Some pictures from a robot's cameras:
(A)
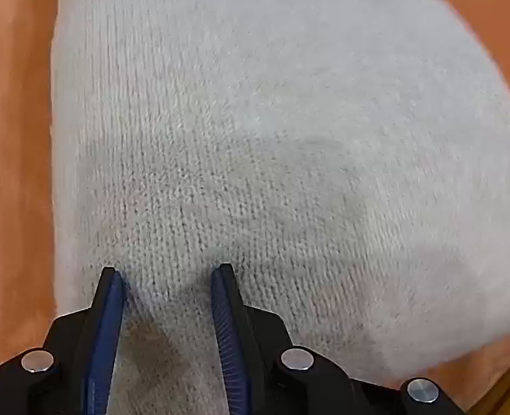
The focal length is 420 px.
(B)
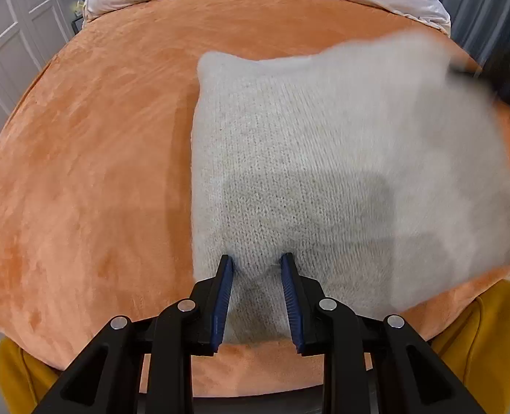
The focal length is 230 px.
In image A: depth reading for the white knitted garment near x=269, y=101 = 170 mm
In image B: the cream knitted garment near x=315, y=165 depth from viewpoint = 143 mm
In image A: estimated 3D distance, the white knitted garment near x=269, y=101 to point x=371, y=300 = 89 mm
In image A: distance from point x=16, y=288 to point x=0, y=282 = 9 mm
